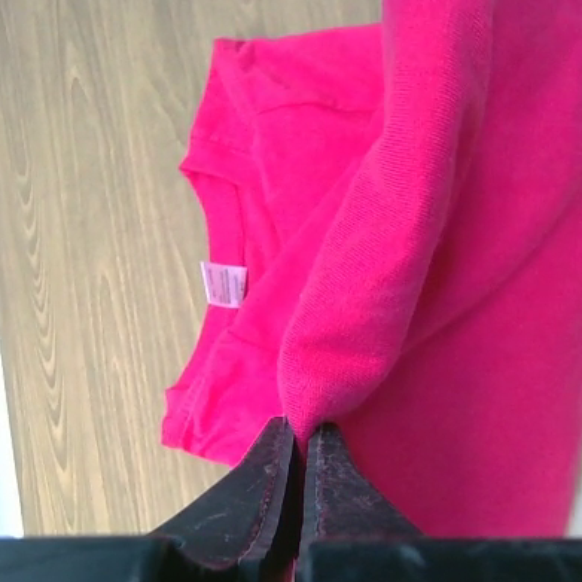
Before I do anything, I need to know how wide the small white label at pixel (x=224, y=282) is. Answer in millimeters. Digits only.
25
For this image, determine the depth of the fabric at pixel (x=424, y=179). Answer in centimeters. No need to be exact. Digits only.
12
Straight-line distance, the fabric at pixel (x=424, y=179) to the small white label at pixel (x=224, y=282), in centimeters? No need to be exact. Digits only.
24
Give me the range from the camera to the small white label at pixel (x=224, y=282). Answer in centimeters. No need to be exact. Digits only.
35
